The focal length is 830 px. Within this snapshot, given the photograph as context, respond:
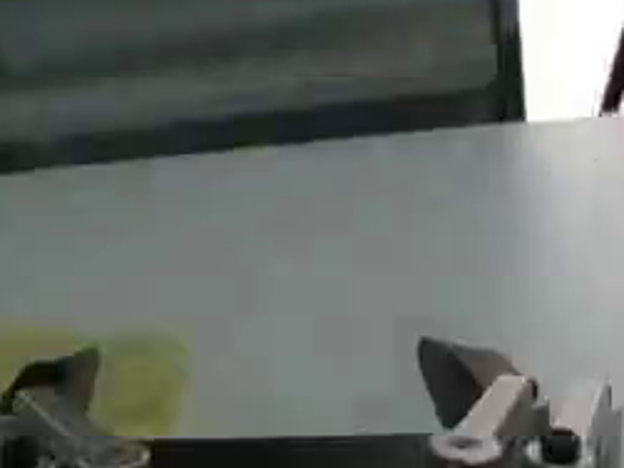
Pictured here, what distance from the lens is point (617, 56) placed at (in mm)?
1258

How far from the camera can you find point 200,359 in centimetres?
36.1

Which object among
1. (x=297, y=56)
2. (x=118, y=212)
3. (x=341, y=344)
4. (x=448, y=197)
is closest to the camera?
(x=341, y=344)

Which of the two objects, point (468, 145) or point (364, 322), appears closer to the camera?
point (364, 322)

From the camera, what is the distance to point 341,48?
3.707 feet

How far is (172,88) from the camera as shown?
1113mm

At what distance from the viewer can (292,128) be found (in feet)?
4.570

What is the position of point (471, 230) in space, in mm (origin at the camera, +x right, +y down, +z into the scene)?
(81, -2, 435)

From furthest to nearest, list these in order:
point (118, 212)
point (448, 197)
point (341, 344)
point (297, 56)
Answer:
point (297, 56) > point (118, 212) > point (448, 197) > point (341, 344)

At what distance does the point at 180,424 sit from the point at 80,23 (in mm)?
1249

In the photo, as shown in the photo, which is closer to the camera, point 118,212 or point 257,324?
point 257,324

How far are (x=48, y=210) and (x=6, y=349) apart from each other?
19.1cm

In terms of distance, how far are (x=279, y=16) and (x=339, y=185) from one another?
905mm

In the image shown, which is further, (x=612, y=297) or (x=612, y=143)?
(x=612, y=143)

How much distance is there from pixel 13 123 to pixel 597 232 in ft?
3.075

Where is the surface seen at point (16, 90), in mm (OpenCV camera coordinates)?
(-483, -232, 1298)

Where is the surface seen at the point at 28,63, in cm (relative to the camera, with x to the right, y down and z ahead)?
(-52.3, -31.3, 146.8)

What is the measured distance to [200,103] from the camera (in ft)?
3.526

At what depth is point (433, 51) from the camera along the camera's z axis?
103.4 cm

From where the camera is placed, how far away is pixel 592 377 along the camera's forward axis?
31.1 cm

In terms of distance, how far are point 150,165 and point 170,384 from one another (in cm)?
30.2

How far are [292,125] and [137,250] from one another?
3.049ft

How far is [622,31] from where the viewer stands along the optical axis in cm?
122.8
